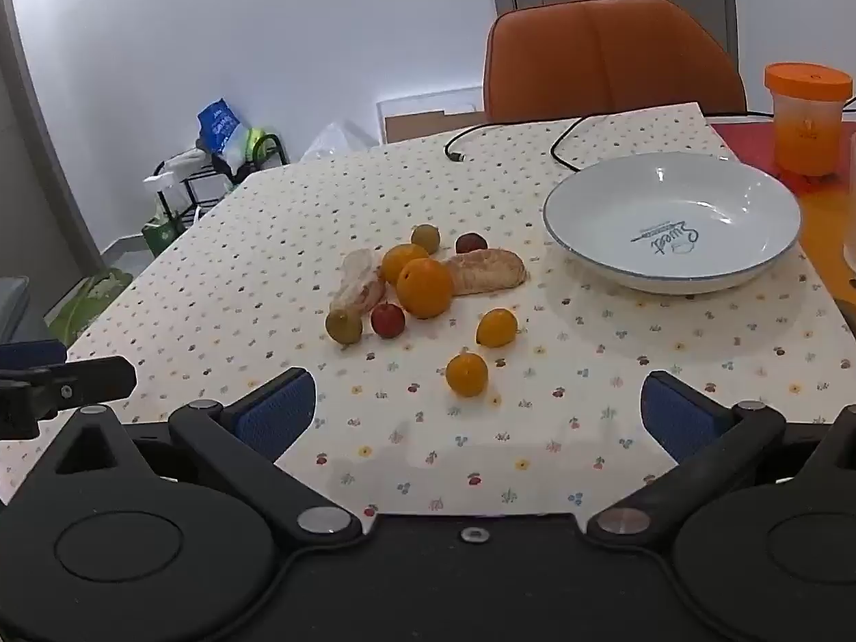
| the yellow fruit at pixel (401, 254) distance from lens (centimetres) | 39 |
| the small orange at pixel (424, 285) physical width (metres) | 0.04 |
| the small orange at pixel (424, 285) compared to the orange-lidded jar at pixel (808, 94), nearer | small orange |
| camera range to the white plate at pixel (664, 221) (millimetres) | 408 |
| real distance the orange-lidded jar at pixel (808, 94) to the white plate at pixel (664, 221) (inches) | 8 |
